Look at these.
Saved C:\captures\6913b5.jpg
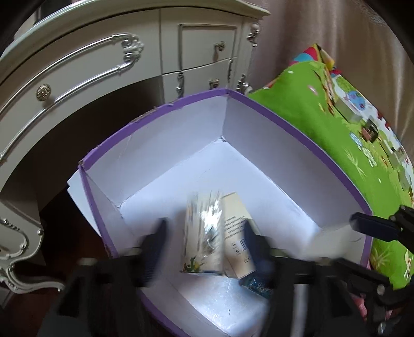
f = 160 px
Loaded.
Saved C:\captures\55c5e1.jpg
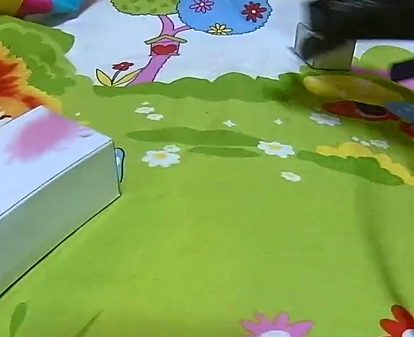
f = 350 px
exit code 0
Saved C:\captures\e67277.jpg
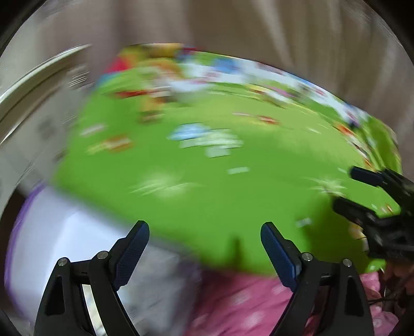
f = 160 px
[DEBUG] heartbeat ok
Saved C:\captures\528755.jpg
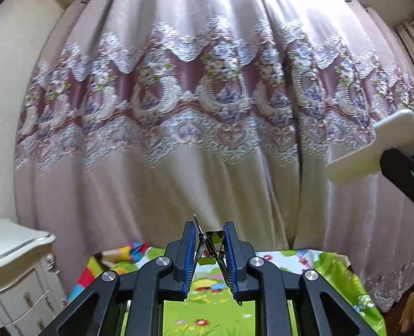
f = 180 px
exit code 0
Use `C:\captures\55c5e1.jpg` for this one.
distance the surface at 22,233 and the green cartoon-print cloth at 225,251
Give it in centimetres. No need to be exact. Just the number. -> 8
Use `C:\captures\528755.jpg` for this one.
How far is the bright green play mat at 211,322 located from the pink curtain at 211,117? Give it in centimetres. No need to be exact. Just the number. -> 67
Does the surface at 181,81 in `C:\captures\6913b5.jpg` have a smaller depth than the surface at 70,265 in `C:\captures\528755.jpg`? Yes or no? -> Yes
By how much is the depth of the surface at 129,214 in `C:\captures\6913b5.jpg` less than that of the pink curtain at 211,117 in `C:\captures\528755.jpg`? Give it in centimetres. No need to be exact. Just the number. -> 43
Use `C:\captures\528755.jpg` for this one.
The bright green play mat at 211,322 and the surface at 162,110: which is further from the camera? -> surface at 162,110
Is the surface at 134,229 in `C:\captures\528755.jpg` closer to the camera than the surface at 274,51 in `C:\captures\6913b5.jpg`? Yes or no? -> No
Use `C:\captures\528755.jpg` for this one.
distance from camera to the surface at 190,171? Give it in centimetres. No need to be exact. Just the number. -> 67
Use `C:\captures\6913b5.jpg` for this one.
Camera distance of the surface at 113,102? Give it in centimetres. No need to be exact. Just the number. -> 27
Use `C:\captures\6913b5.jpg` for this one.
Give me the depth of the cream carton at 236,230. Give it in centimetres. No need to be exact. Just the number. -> 17
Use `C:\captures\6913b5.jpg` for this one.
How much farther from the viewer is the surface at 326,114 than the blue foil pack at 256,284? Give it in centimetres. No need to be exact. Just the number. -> 5
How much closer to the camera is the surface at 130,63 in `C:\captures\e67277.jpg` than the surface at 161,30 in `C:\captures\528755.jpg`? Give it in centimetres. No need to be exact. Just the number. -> 34
